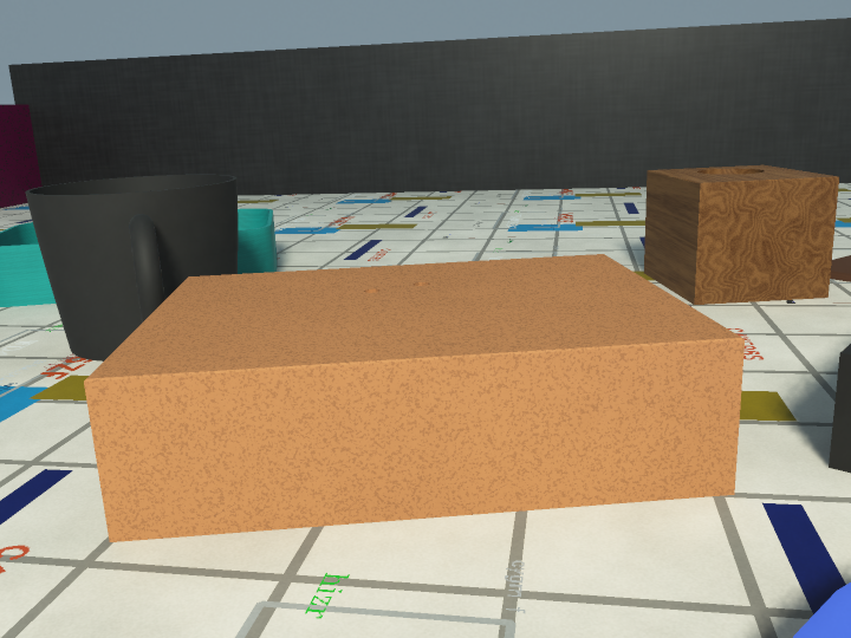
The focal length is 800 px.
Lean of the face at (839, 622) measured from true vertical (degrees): 75
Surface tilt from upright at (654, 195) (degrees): 0
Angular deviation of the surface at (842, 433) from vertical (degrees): 0
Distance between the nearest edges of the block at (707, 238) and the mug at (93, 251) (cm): 23.0
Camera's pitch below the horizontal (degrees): 15
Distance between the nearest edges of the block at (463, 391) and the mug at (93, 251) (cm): 1.1
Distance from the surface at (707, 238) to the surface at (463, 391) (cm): 25.1
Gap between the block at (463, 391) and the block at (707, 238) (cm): 10.5
